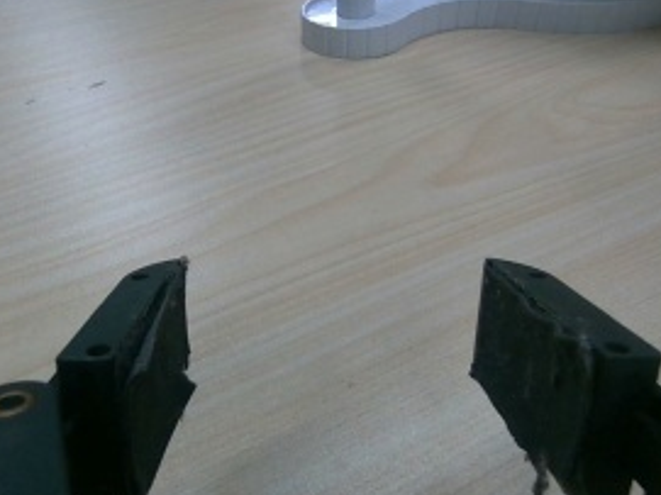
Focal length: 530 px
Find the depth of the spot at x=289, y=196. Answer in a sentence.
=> From where the picture was taken, the spot at x=289, y=196 is about 182 mm away.
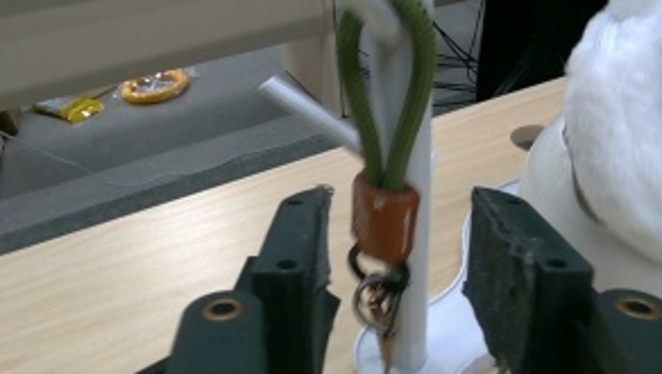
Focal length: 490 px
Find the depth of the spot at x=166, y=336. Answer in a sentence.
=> From where the picture was taken, the spot at x=166, y=336 is about 291 mm away.
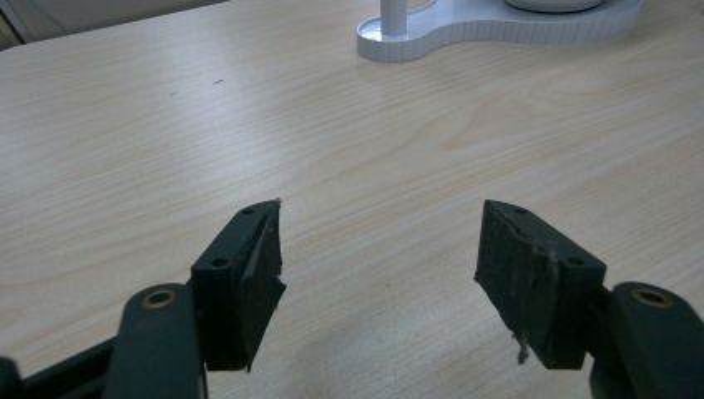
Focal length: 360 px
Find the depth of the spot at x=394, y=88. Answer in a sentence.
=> From where the picture was taken, the spot at x=394, y=88 is about 233 mm away.
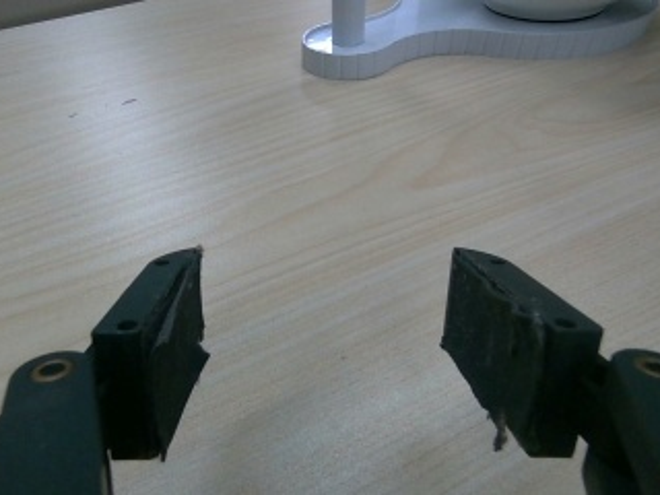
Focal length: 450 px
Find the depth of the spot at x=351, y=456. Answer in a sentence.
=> From where the picture was taken, the spot at x=351, y=456 is about 109 mm away.
